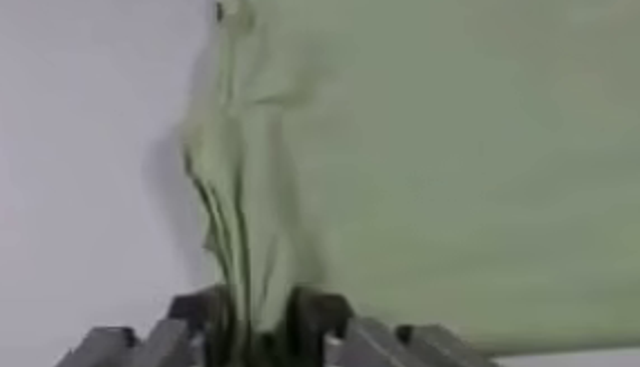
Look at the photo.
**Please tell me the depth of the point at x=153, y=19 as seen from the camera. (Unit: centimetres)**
35.1 cm.

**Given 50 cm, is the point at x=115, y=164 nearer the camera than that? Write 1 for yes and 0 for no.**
1

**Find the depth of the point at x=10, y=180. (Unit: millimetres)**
253 mm.

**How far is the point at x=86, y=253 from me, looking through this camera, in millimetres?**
224 mm.

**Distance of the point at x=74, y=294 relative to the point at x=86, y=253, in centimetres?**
1.6 cm.

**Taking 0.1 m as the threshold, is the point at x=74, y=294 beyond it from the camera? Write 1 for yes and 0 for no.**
1

